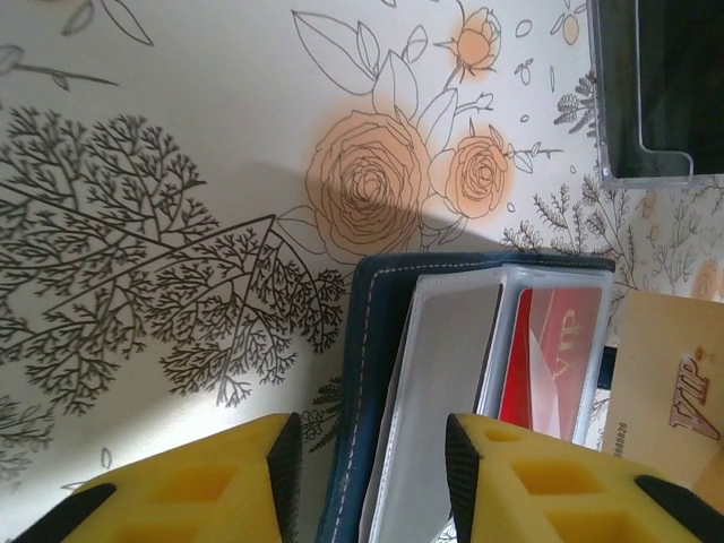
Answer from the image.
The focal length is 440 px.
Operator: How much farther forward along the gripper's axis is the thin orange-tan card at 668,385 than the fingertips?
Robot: 2.5 in
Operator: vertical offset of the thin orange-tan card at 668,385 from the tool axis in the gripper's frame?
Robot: down 1.6 in
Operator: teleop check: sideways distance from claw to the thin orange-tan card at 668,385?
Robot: right 4.5 in
